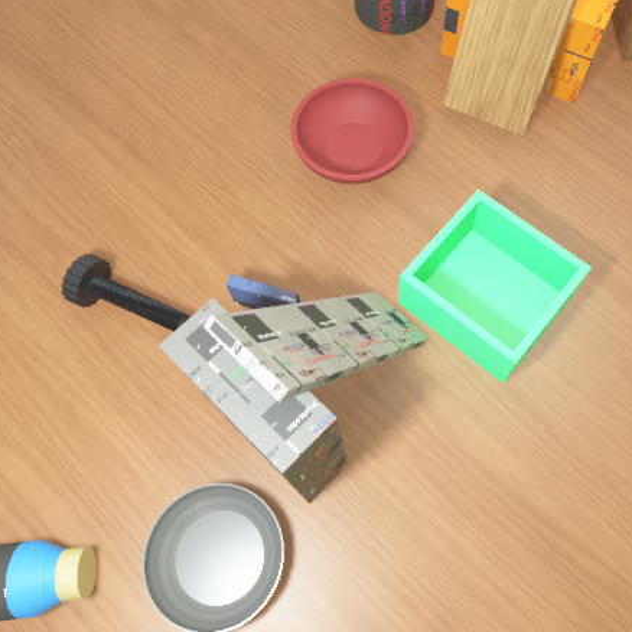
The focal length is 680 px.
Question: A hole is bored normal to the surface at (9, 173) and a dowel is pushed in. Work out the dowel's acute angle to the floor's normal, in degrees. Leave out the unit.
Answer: 0

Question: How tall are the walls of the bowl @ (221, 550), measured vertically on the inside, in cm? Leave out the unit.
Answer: 1.8

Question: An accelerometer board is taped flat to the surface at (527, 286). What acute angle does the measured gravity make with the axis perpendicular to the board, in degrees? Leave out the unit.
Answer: 0

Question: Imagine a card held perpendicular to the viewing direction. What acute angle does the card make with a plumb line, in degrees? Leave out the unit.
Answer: 68

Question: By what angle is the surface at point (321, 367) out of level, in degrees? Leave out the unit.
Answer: 55

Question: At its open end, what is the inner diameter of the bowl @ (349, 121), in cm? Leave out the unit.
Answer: 9.0

